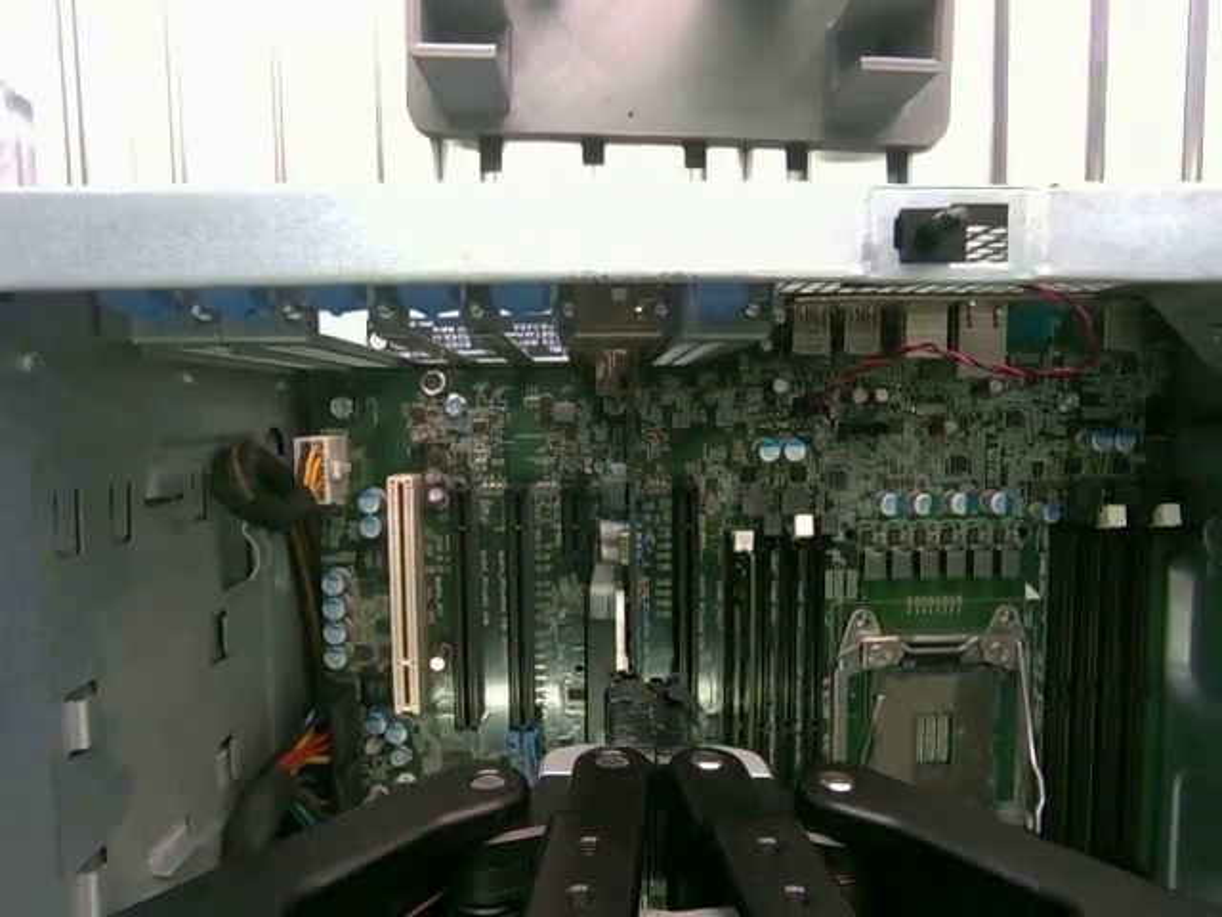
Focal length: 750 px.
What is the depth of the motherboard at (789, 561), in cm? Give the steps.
True size ≈ 28.4 cm
Endpoints: (324, 558), (1080, 564)
Apparent size = sqrt((1080 - 324)^2 + (564 - 558)^2) = 756 px
Depth = focal length * true size / apparent size = 750 * 28.4 / 756 = 28.2 cm
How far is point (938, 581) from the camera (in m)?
0.284
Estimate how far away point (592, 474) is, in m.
0.279
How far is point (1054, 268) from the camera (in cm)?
12.8
